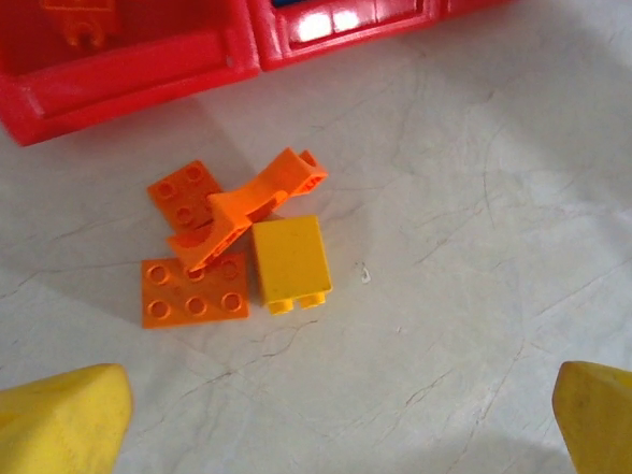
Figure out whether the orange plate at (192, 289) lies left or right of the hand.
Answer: left
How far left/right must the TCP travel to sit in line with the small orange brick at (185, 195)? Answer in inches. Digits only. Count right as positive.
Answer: -3.1
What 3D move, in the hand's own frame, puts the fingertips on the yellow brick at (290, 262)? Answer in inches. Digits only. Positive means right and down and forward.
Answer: -0.9, 1.2, 4.1
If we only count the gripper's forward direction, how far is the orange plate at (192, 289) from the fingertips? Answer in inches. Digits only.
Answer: 3.8
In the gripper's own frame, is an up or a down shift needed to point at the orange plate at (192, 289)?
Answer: down
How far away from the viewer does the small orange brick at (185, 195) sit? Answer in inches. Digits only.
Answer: 8.5
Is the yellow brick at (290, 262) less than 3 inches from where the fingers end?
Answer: no
